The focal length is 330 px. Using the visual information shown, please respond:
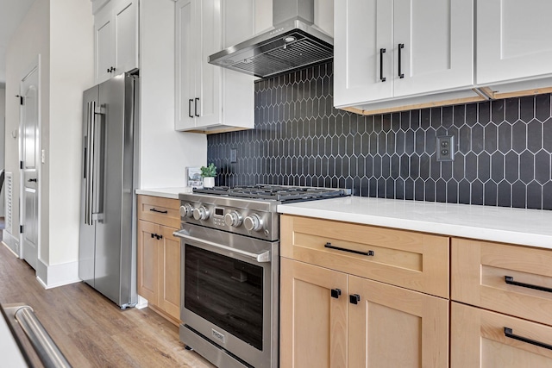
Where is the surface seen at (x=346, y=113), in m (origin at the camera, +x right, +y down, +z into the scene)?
(0.42, -0.42, 2.00)

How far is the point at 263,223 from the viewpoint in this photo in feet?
5.10

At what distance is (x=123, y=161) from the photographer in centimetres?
254

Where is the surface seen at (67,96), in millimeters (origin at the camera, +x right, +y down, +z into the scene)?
(-1968, -823, 3145)

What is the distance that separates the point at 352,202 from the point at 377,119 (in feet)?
1.70

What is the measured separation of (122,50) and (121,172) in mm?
1101

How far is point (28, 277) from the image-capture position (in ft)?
11.1

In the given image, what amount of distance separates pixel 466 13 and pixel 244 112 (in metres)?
1.60

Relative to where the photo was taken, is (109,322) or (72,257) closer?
(109,322)

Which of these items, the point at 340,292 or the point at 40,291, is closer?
the point at 340,292

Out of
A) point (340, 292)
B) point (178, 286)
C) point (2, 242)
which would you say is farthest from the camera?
point (2, 242)

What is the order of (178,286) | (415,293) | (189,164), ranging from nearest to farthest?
1. (415,293)
2. (178,286)
3. (189,164)

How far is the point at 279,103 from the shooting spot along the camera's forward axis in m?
2.39

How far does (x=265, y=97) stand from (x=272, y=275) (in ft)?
4.76

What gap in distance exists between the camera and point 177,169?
9.31 ft

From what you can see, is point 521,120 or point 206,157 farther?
point 206,157

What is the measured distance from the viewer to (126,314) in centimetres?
252

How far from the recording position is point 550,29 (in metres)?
1.09

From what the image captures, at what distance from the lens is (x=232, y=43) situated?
92.9 inches

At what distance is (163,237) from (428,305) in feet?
5.80

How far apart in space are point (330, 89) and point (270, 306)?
1.32 metres

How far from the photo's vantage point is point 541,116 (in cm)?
137

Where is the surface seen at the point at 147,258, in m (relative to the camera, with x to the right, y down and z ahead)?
(-0.97, 0.56, 2.49)
